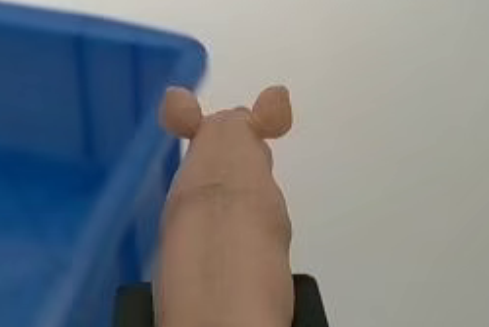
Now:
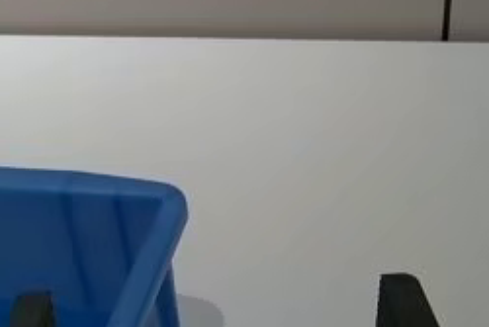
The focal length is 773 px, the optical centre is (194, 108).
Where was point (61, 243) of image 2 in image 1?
[68, 90]
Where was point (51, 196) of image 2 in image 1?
[65, 38]
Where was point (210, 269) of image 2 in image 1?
hidden
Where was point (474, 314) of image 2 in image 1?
[478, 212]
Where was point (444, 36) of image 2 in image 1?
out of view
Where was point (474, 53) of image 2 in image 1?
out of view
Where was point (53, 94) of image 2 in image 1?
out of view
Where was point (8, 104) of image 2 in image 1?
out of view
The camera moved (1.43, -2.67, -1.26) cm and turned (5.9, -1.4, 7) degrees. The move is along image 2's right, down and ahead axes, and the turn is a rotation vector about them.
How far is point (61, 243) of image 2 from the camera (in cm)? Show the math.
Match in image 1: (68, 90)
Lens distortion: small
Without the rotation = (68, 90) rotated by (-5.9, 1.4, -7) degrees = (90, 184)
Disparity in y = 184 - 243 = -59 px
Pixels from centre = 184 - 108 = 76 px
Depth = (focal length * move down - pixels from centre * move ahead) / disparity = (773 * (-2.67) - 76 * (-1.26)) / (-59) = (-2063.91 - (-95.76)) / (-59) = -1968.15 / (-59) = 33.4 cm
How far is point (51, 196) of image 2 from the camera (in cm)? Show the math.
Match in image 1: (65, 38)
Lens distortion: small
Without the rotation = (65, 38) rotated by (-5.9, 1.4, -7) degrees = (82, 133)
Disparity in y = 133 - 196 = -63 px
Pixels from centre = 133 - 108 = 25 px
Depth = (focal length * move down - pixels from centre * move ahead) / disparity = (773 * (-2.67) - 25 * (-1.26)) / (-63) = (-2063.91 - (-31.5)) / (-63) = -2032.41 / (-63) = 32.3 cm
